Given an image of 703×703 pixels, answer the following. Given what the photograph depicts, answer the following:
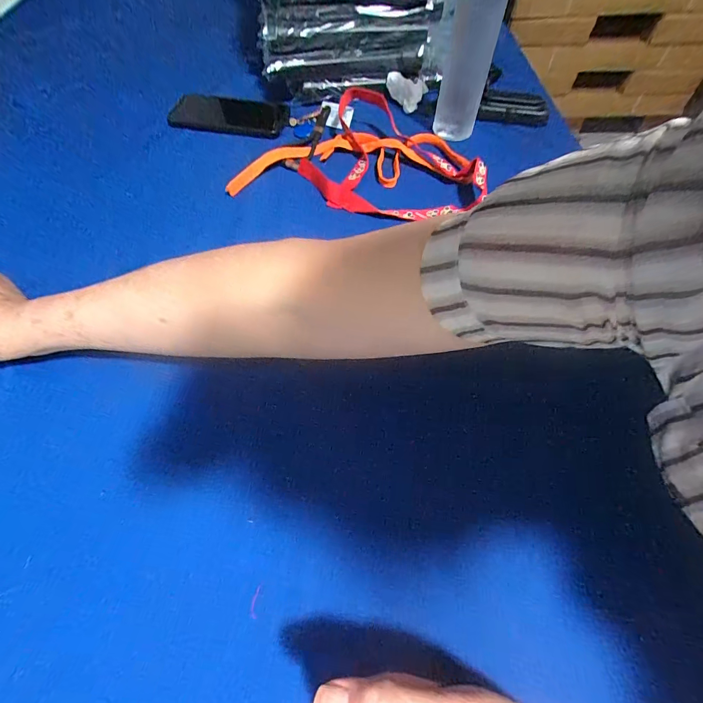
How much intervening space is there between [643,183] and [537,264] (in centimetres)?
5.0

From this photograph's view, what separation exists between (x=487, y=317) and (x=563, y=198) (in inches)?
2.58

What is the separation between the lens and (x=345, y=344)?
259 millimetres

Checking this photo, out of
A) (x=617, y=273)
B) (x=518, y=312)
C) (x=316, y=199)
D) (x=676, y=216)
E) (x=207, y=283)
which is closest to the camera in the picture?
(x=676, y=216)

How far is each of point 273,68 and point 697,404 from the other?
24.63 inches

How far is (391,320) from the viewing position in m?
0.24

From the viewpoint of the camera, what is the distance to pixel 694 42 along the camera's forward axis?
1.87 metres

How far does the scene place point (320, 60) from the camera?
55.9 centimetres

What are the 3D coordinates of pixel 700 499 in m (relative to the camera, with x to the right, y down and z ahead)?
(0.202, 0.086, 0.217)

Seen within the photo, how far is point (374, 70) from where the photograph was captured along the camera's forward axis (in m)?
0.58

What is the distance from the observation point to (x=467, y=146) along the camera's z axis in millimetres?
573

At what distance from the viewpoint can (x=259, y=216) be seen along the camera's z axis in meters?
0.51

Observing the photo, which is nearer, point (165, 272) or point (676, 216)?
point (676, 216)

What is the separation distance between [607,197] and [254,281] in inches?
7.74

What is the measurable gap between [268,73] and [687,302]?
2.010 ft

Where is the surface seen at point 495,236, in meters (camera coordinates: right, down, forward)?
(0.072, -0.057, 0.187)

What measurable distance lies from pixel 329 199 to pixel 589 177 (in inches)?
13.04

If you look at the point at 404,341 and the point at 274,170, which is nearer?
the point at 404,341

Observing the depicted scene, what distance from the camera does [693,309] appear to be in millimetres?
154

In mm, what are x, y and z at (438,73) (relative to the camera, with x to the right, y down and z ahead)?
(139, -445, 599)

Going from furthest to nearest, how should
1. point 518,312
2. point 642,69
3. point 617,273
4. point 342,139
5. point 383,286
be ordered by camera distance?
point 642,69 > point 342,139 > point 383,286 > point 518,312 > point 617,273

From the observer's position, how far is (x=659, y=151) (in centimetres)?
16.0

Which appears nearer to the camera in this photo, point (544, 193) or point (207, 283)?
point (544, 193)
